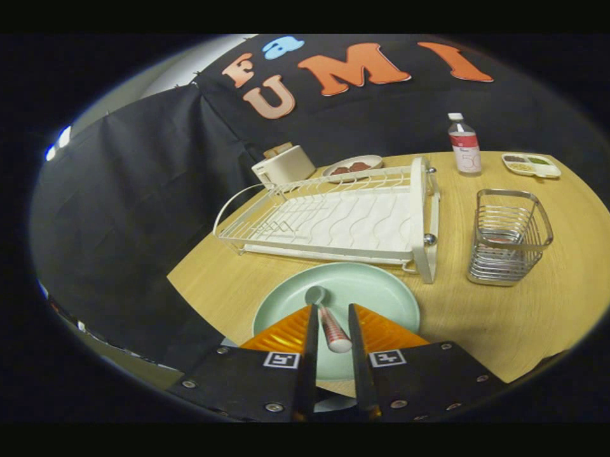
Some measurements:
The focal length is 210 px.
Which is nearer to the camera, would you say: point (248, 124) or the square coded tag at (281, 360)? The square coded tag at (281, 360).
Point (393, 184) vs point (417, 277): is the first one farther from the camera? Yep.
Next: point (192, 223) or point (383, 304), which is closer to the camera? Point (383, 304).
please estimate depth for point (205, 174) ~99.5 centimeters.
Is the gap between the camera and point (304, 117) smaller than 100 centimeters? Yep.
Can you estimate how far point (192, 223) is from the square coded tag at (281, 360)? ~108.6 centimeters.
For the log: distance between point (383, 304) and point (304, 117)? ~76.5 centimeters.
